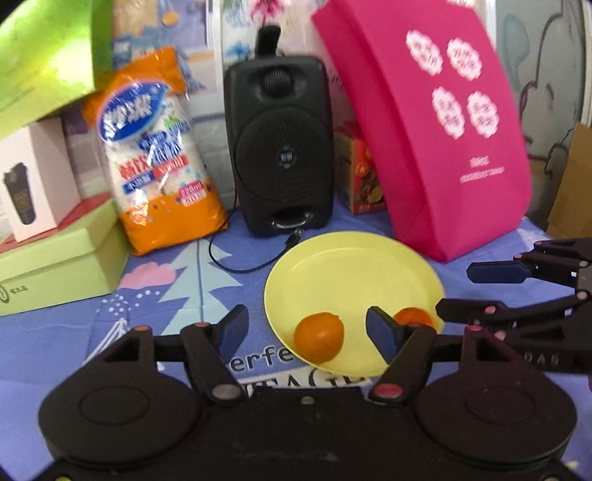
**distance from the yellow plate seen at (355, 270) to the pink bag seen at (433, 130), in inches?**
From the yellow plate seen at (355, 270) to the pink bag seen at (433, 130) it is 7.7 in.

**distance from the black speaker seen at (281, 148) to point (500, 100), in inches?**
From the black speaker seen at (281, 148) to point (500, 100) it is 14.9 in.

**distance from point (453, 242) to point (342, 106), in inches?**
From point (453, 242) to point (342, 106) it is 10.6 in.

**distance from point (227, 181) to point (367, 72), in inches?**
From point (227, 181) to point (367, 72) it is 10.9 in.

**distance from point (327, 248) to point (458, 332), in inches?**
From point (327, 248) to point (458, 332) it is 7.1 in.

